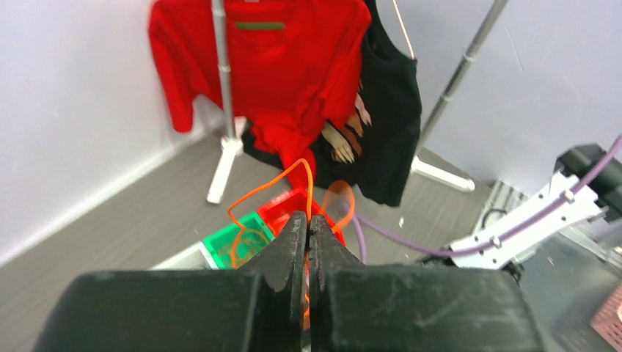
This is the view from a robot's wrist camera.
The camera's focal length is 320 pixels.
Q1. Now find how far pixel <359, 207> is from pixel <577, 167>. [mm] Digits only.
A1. 478

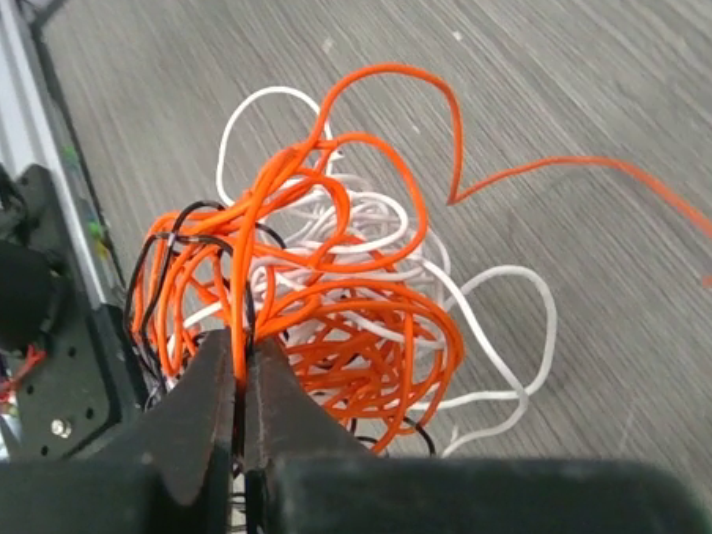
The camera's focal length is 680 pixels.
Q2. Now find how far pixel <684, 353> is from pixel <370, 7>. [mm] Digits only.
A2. 211

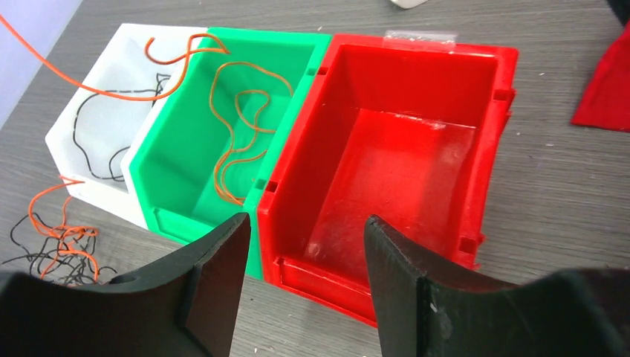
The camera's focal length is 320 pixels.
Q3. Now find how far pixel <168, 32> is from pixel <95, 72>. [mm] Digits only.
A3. 83

